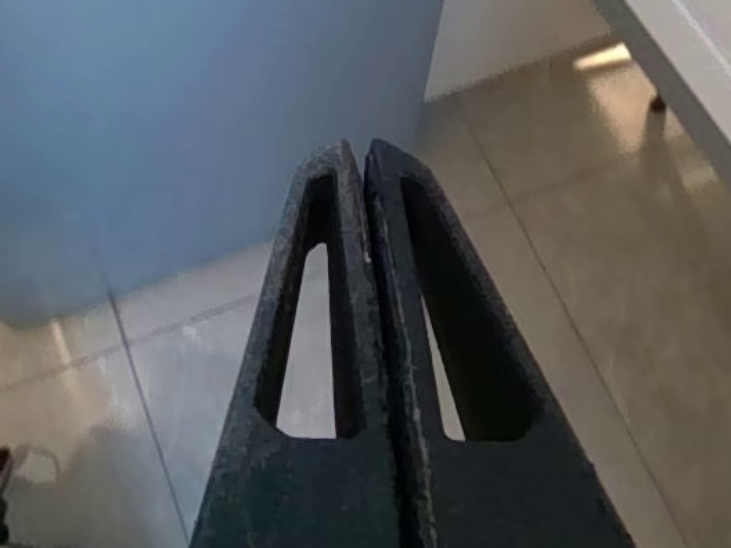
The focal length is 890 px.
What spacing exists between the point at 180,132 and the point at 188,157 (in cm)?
6.1

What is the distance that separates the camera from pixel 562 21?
1.295m

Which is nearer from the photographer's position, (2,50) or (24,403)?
(2,50)

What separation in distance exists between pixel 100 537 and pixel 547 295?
2.363ft

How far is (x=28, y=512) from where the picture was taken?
4.050 feet

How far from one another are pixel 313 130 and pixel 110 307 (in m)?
0.473

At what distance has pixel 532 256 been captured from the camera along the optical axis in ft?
4.528

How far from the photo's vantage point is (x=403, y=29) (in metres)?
0.946

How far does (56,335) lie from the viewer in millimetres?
1319

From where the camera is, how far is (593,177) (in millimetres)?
1425

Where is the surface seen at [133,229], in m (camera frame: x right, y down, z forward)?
(-0.288, -0.056, 1.096)

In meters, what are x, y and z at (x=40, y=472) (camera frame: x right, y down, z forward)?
(-0.457, 0.278, 1.253)

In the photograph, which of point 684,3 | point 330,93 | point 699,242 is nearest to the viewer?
point 684,3

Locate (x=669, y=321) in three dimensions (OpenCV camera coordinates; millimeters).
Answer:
(438, 66, 1355)

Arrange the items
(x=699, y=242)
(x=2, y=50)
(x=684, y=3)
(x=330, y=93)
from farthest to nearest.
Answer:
(x=699, y=242)
(x=330, y=93)
(x=2, y=50)
(x=684, y=3)

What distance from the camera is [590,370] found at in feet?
4.357

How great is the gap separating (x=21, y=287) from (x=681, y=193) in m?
0.981

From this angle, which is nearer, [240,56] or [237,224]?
[240,56]

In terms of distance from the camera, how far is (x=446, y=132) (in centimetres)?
144.1

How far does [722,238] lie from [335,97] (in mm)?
701

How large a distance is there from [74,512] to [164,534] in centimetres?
13.0

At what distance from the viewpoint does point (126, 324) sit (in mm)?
1328
